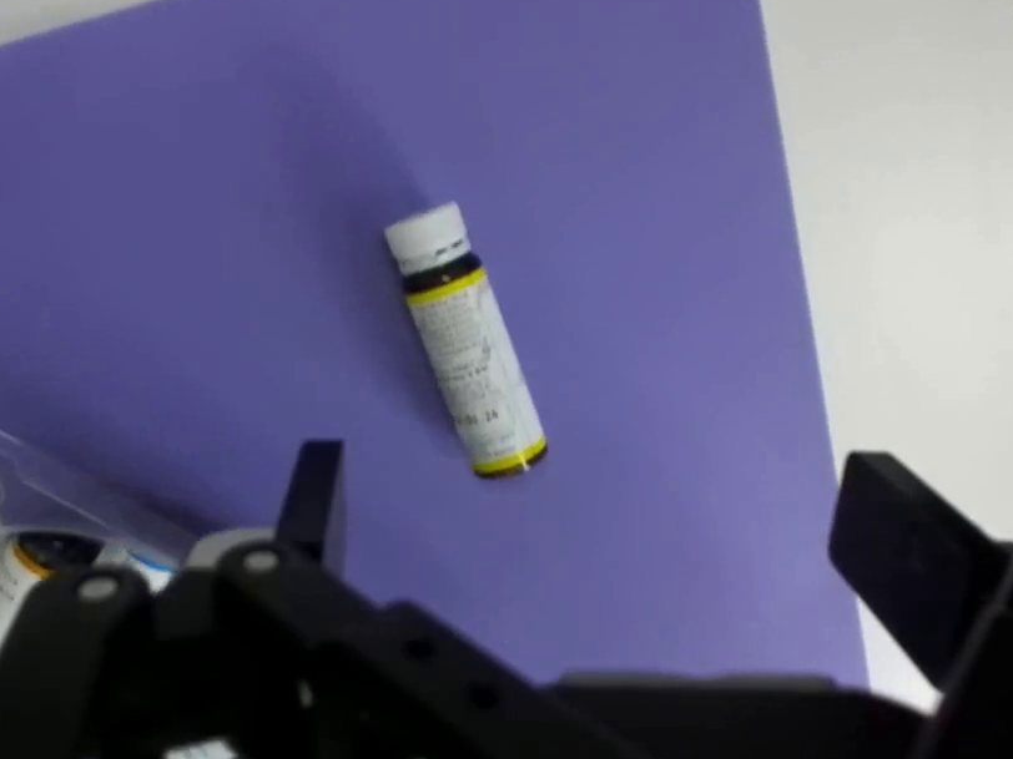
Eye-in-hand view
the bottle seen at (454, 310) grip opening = 2.3 centimeters
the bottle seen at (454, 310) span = 7.8 centimeters
